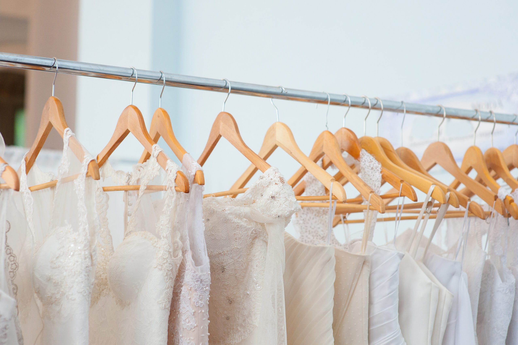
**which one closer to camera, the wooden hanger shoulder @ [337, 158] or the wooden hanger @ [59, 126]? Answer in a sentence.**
Of the wooden hanger @ [59, 126] and the wooden hanger shoulder @ [337, 158], the one nearer the lens is the wooden hanger.

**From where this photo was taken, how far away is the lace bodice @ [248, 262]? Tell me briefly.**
The camera depth at the lace bodice @ [248, 262] is 1.32 metres.

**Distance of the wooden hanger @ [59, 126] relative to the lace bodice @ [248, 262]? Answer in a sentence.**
The distance from the lace bodice @ [248, 262] to the wooden hanger @ [59, 126] is 0.42 metres.

